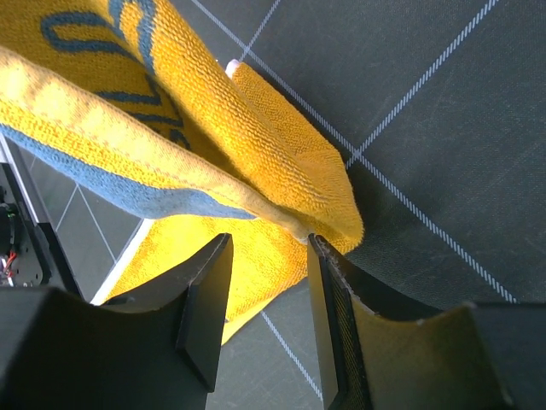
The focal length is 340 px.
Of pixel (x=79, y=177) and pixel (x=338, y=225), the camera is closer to pixel (x=79, y=177).
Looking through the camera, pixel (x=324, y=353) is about 10.6 cm away.
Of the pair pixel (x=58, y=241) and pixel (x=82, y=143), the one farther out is pixel (x=58, y=241).
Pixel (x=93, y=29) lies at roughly 10.6 cm from the camera.
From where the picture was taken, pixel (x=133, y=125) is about 10.0 cm away.
